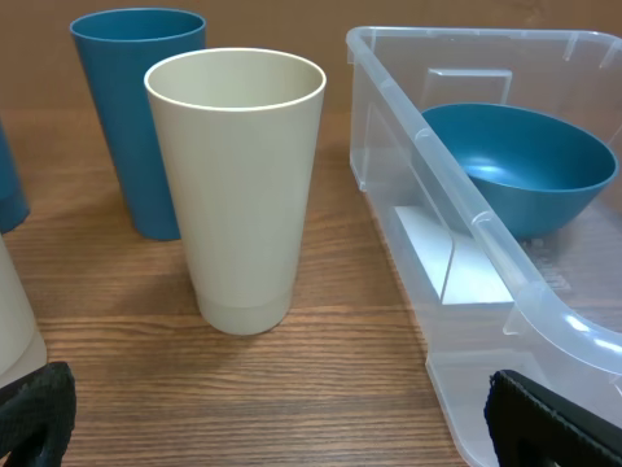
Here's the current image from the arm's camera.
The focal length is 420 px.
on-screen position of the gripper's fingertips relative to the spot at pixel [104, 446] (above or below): Above
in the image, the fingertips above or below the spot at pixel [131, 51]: Below
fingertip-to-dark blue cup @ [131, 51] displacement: Left: 9.4 cm, up: 6.0 cm, forward: 20.8 cm
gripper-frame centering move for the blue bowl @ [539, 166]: Right: 25.0 cm, down: 4.8 cm
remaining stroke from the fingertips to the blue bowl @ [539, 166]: 32.7 cm
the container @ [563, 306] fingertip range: 10.9 cm
